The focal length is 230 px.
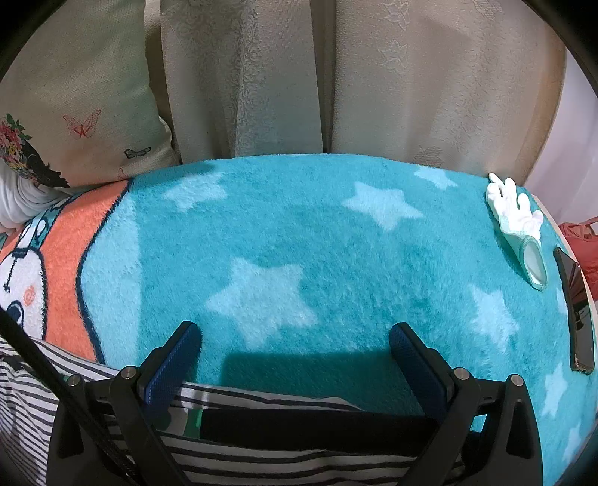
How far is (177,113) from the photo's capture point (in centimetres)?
17.1

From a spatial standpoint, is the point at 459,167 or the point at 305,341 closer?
the point at 305,341

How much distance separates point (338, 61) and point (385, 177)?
0.12 m

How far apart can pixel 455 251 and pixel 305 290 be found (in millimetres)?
120

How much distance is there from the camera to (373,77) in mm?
157

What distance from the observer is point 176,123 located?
181 millimetres

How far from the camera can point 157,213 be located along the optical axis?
161mm

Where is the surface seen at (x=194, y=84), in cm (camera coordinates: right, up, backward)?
(-9.3, 15.9, -15.2)

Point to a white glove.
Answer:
[520,224]

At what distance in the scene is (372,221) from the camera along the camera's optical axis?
15.7cm

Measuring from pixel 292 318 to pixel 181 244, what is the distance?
0.09 metres

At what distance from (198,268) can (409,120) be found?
24.7 centimetres

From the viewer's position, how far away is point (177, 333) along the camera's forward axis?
3.61 inches

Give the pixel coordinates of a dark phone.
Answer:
(578, 310)

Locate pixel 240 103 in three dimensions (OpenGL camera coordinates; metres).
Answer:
(-0.053, 0.148, -0.182)

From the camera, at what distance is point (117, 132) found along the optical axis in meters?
0.14

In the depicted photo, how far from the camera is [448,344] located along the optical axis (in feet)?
0.34

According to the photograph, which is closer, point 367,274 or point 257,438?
point 257,438

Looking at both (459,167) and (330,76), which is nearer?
(330,76)
